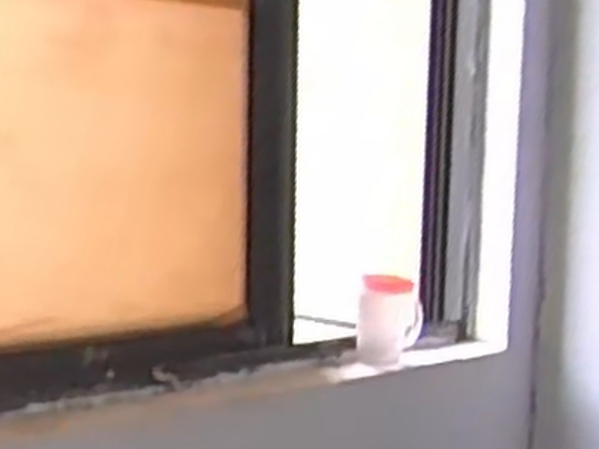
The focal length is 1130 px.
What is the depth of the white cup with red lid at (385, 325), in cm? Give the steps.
Endpoints: (387, 273), (387, 365)
Actual span ≈ 12.8 cm
Apparent span = 365 − 273 = 92 px
Distance = focal length × actual span / apparent span = 1130 × 12.8 / 92 = 157.2 cm
